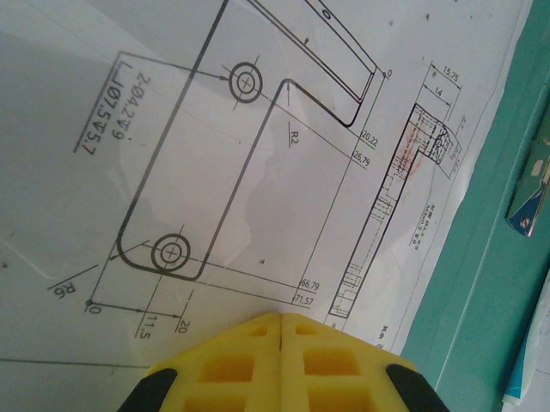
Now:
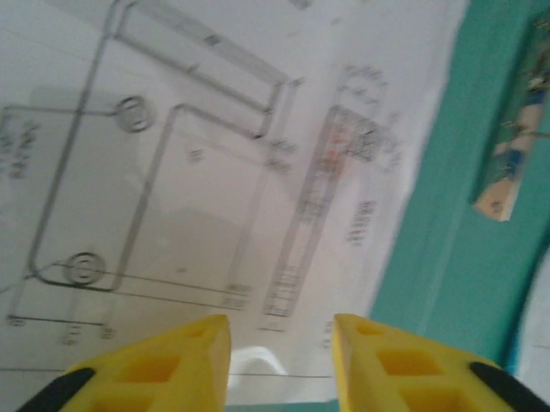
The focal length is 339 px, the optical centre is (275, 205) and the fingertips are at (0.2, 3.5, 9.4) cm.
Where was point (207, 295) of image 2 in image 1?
[280, 290]
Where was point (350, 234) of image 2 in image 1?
[411, 237]
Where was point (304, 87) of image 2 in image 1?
[392, 80]
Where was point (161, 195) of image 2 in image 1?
[256, 176]
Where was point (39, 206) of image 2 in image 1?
[135, 174]
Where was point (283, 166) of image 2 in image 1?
[363, 160]
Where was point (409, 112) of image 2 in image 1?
[473, 119]
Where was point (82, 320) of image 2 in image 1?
[159, 311]
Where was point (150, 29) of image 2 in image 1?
out of view
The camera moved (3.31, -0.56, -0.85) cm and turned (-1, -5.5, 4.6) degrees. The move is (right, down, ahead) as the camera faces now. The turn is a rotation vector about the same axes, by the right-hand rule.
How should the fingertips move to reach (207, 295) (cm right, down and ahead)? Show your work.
Same point in image 1: (280, 290)
Lens distortion: small
Corrected for the turn = (280, 290) rotated by (1, 5.5, -4.6) degrees = (319, 282)
Parallax in x = 319 − 207 = 112 px
Pixels from centre = 319 − 275 = 44 px
Depth = (focal length × move right − pixels from centre × move ahead) ÷ parallax = (339 × 3.31 − 44 × (-0.85)) ÷ 112 = (1122.09 − (-37.4)) ÷ 112 = 1159.49 ÷ 112 = 10.4 cm
Right of the camera = (x − centre x) × depth ÷ focal length = (207 − 275) × 10.4 ÷ 339 = -2.1 cm
Down from the camera = (y − centre y) × depth ÷ focal length = (295 − 205) × 10.4 ÷ 339 = 2.8 cm
Offset = (right, down, depth) − fingertips = (-2.1, 2.8, 10.4) − (0.2, 3.5, 9.4) = (-2.3, -0.7, 1.0) cm
Between the fingers? maybe
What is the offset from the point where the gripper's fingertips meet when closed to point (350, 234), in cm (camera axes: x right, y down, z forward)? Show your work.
Same point in image 1: (411, 237)
Lens distortion: small
Corrected for the turn = (411, 237) rotated by (1, 5.5, -4.6) degrees = (452, 220)
Parallax in x = 452 − 350 = 102 px
Pixels from centre = 452 − 275 = 177 px
Depth = (focal length × move right − pixels from centre × move ahead) ÷ parallax = (339 × 3.31 − 177 × (-0.85)) ÷ 102 = (1122.09 − (-150.45)) ÷ 102 = 1272.54 ÷ 102 = 12.5 cm
Right of the camera = (x − centre x) × depth ÷ focal length = (350 − 275) × 12.5 ÷ 339 = 2.8 cm
Down from the camera = (y − centre y) × depth ÷ focal length = (234 − 205) × 12.5 ÷ 339 = 1.1 cm
Offset = (right, down, depth) − fingertips = (2.8, 1.1, 12.5) − (0.2, 3.5, 9.4) = (2.6, -2.4, 3.1) cm
Between the fingers? no
